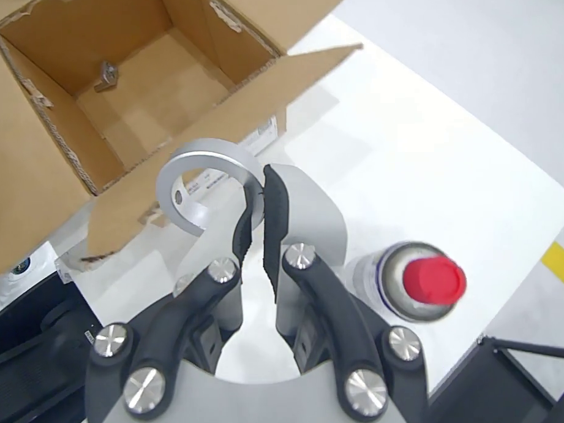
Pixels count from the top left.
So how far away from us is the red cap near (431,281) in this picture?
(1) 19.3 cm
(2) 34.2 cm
1
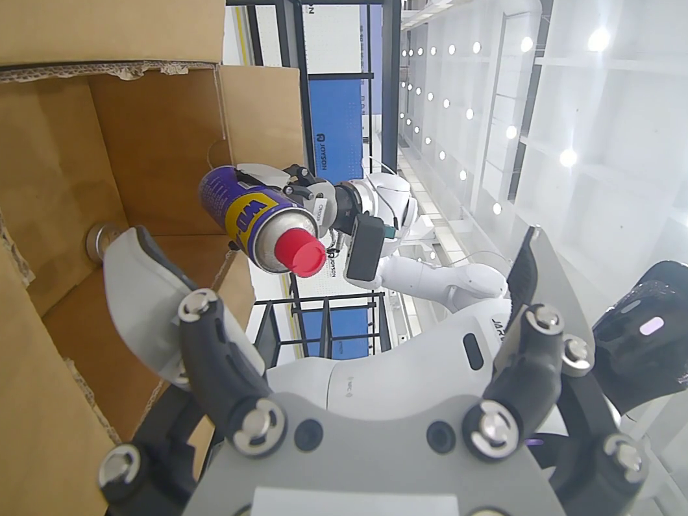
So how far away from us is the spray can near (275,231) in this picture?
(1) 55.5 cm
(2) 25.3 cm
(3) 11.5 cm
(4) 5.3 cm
2
